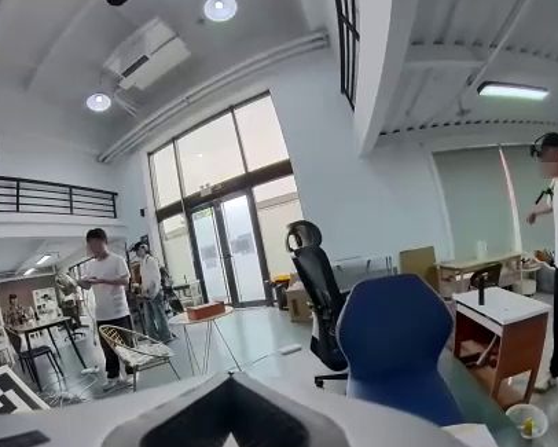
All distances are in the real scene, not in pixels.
Q1. What's the spatial distance between the point at column 94, row 109 and the point at column 351, row 274?
A1. approx. 5.64 metres

Q2. I want to know how far the point at column 351, row 274 is from the camera.
A2. approx. 2.96 metres

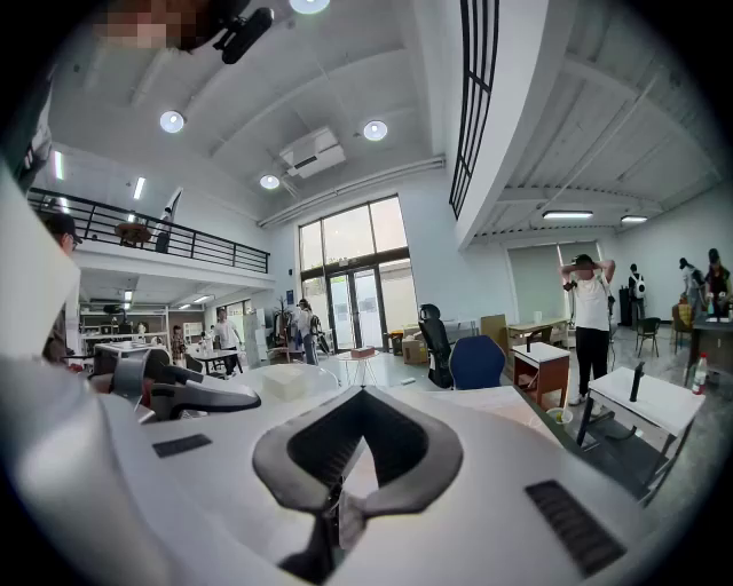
Q3. What's the spatial distance between the point at column 400, row 272 and the point at column 243, row 267?
A3. approx. 4.47 metres

Q4. I want to know how far the point at column 364, row 338 is from the camera.
A4. approx. 4.58 metres

